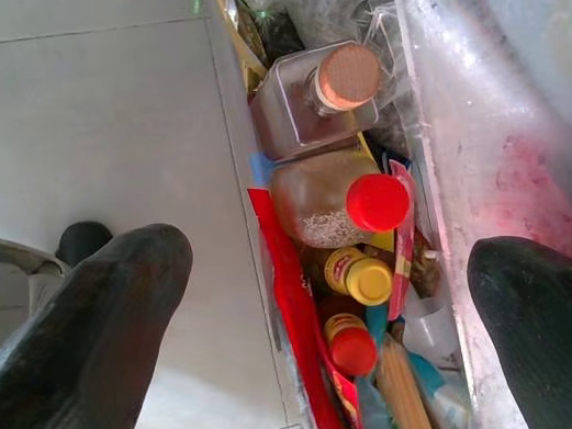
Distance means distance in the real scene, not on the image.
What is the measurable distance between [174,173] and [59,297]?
57.5 cm

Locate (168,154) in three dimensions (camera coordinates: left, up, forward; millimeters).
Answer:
(165, 84, 620)

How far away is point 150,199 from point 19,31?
0.896ft

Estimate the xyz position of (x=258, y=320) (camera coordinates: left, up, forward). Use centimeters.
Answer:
(4.1, -15.9, 65.8)

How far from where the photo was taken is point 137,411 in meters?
0.076

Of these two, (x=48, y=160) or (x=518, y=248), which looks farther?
(x=48, y=160)

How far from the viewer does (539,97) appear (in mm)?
106

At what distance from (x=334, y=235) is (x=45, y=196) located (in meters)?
0.457

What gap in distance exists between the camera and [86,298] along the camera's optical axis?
64mm

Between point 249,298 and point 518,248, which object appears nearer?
point 518,248

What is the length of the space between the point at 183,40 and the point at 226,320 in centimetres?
40.4

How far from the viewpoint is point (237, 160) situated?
25.23 inches

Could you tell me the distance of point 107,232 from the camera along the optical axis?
23.67 inches

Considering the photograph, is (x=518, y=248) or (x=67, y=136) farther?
(x=67, y=136)

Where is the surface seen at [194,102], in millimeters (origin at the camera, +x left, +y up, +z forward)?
(129, 157, 625)

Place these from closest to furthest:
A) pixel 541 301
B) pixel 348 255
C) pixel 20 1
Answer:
pixel 541 301
pixel 348 255
pixel 20 1

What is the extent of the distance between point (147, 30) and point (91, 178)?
0.713 feet

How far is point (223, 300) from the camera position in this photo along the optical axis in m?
0.644

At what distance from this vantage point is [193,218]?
0.630 metres

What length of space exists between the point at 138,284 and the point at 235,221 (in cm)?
57.1

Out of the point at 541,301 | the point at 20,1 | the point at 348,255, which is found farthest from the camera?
the point at 20,1

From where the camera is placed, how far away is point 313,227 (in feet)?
0.981

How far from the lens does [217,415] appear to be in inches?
25.70
